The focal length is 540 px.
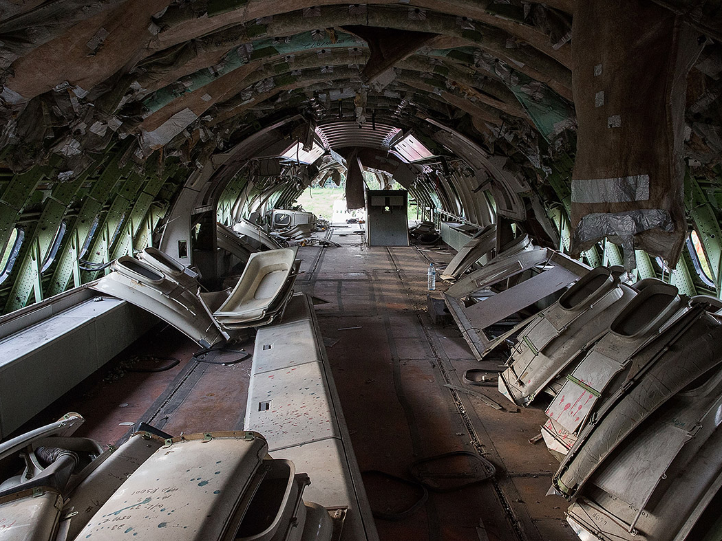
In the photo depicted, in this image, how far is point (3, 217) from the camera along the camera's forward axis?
21.3 ft

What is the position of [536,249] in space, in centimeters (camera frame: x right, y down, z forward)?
(372, -44, 1125)

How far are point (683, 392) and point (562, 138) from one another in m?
3.72

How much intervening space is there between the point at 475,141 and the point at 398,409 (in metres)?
7.05

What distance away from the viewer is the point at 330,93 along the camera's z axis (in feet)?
37.2

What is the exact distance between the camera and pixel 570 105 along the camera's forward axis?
6.51 m

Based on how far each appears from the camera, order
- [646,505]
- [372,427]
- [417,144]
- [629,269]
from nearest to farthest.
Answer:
[646,505], [372,427], [629,269], [417,144]

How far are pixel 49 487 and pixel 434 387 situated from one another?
516 cm

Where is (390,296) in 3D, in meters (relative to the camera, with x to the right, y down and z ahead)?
(0.70, 0.61, 12.53)

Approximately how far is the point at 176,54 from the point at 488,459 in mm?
5318

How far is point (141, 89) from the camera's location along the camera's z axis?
19.0 ft

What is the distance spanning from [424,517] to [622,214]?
2.88 metres

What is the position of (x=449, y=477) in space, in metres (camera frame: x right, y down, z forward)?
(0.82, 1.93, 4.98)

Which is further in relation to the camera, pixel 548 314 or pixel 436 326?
pixel 436 326

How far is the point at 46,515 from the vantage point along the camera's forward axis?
2.36m

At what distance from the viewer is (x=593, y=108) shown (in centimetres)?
408

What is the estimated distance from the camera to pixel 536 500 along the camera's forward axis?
462 centimetres

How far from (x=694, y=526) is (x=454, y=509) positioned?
5.83ft

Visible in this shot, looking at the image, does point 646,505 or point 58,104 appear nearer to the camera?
point 646,505

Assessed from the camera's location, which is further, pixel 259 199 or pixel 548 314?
pixel 259 199

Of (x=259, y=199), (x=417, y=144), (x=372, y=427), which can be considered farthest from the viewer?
(x=259, y=199)

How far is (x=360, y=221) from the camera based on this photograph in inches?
1343

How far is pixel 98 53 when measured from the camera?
4.49m
